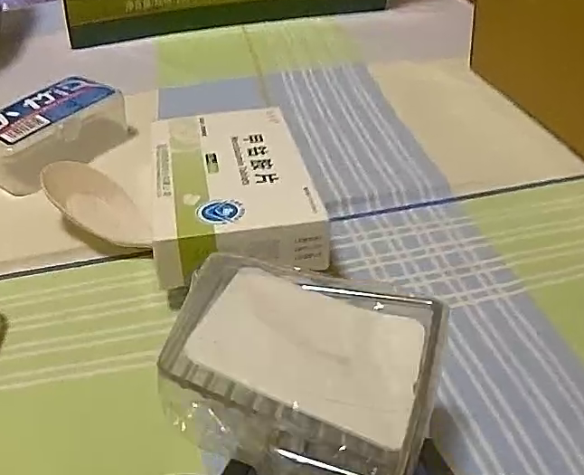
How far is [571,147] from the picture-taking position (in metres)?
0.373

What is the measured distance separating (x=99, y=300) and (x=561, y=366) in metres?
0.193

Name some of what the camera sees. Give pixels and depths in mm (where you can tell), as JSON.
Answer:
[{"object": "clear plastic-wrapped box", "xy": [306, 361]}, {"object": "small clear case", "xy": [48, 135]}, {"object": "white-green medicine box", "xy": [238, 194], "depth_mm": 290}, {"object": "pale spoon", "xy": [98, 207], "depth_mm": 322}]

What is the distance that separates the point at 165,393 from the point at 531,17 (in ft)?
1.115

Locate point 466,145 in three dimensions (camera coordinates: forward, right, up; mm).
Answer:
(384, 101, 55)

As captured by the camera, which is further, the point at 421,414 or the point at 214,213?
the point at 214,213

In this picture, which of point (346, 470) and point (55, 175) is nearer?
point (346, 470)

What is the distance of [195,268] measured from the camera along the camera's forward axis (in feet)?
0.884

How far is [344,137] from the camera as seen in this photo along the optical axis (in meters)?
0.392

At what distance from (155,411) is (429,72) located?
1.086ft

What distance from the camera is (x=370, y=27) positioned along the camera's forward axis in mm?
544

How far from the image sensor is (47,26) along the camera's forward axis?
588 mm

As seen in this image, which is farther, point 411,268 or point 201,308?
point 411,268

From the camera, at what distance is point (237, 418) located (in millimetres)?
137

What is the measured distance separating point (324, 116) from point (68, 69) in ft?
0.721

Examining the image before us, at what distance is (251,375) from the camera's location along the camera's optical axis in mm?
145

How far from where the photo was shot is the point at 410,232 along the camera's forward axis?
0.316 meters

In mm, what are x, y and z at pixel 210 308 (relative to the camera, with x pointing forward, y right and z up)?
(160, -20, -17)
